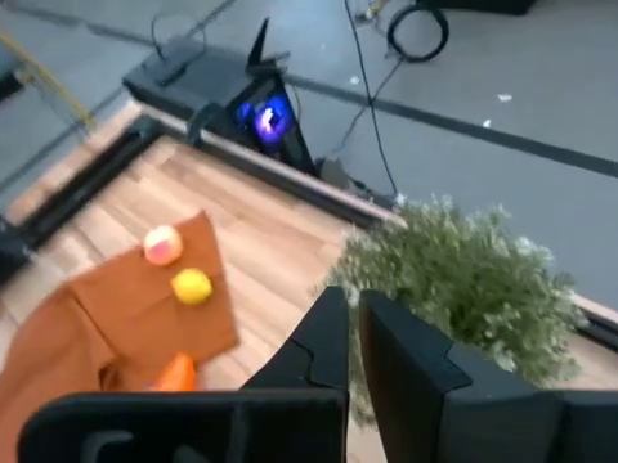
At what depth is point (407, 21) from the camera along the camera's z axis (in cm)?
222.8

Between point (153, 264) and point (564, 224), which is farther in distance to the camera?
point (564, 224)

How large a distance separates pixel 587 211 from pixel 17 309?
156.1 cm

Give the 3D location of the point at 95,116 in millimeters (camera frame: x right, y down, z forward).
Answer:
(-1364, -737, 2661)

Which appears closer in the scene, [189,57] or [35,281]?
[35,281]

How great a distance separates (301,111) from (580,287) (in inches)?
55.38

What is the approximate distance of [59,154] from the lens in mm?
2463

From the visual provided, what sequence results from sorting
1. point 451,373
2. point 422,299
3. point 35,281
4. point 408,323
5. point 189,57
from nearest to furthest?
point 451,373, point 408,323, point 422,299, point 35,281, point 189,57

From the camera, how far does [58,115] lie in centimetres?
275.0

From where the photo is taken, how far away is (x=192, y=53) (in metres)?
1.323

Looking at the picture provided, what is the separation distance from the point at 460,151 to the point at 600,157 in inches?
18.45

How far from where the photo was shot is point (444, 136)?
1.722 meters

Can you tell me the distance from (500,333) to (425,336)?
215mm

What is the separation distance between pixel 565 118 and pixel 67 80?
10.513ft

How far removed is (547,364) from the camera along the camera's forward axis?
0.260m

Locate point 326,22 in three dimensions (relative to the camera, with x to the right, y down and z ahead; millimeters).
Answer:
(103, -1254, 2524)

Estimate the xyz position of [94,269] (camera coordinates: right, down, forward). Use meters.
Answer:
(-0.325, 0.058, 0.629)

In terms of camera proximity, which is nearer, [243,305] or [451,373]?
[451,373]

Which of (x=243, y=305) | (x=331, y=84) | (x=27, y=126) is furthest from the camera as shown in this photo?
(x=27, y=126)

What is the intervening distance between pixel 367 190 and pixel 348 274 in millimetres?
1343

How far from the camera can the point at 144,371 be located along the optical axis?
506 millimetres

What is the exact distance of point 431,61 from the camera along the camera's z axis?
2028 millimetres

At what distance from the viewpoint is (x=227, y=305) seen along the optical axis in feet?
1.743
